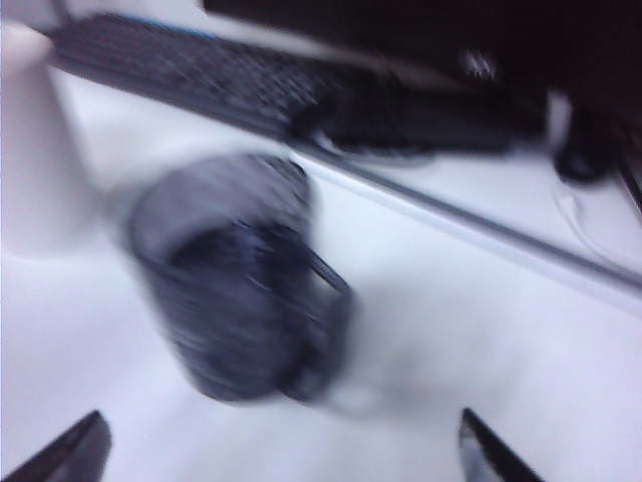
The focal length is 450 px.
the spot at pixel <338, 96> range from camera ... 39 centimeters.
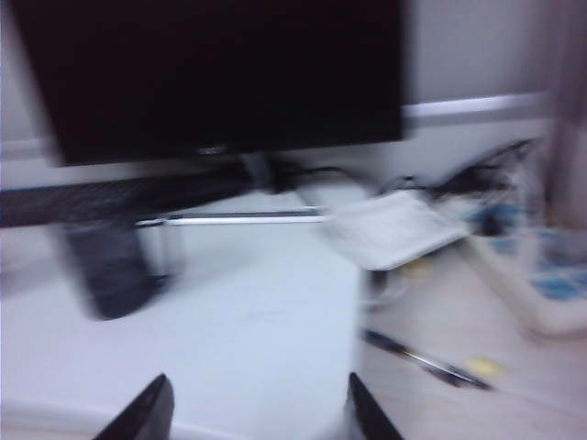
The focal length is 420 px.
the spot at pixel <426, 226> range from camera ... 51 centimeters.
